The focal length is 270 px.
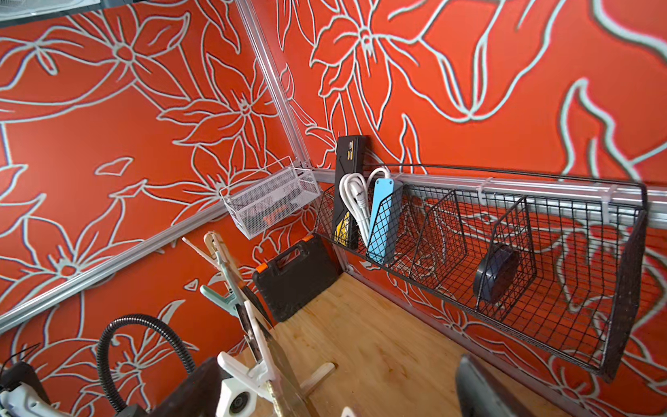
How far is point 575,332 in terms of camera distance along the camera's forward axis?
42.3 centimetres

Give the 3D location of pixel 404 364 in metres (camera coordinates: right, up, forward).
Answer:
(0.173, -0.353, 0.648)

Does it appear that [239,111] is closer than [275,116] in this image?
Yes

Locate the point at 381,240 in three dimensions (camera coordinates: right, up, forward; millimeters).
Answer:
(94, -58, 526)

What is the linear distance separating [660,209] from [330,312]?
0.788 meters

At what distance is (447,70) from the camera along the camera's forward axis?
0.404m

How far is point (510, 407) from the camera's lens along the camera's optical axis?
0.068 meters

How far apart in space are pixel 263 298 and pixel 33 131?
2.243ft

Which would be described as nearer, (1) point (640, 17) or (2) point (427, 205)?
(1) point (640, 17)

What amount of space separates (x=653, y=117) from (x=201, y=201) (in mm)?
908

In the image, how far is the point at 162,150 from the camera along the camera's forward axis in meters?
0.760

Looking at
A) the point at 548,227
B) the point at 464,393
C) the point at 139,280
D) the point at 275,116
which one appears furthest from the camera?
the point at 275,116

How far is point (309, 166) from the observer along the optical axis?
3.119 feet

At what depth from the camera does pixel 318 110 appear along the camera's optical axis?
2.474ft

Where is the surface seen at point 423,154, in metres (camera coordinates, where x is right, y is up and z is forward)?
(0.171, 0.096, 0.514)

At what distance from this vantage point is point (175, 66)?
0.748 metres

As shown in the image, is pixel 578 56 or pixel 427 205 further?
pixel 427 205

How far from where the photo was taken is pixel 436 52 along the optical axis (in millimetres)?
406

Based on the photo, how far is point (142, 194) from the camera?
0.750 m

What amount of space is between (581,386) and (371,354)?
419 millimetres

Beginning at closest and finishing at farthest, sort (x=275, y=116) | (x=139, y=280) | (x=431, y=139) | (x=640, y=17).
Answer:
(x=640, y=17) → (x=431, y=139) → (x=139, y=280) → (x=275, y=116)

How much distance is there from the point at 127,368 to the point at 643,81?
1.164 metres

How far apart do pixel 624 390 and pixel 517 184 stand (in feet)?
1.135
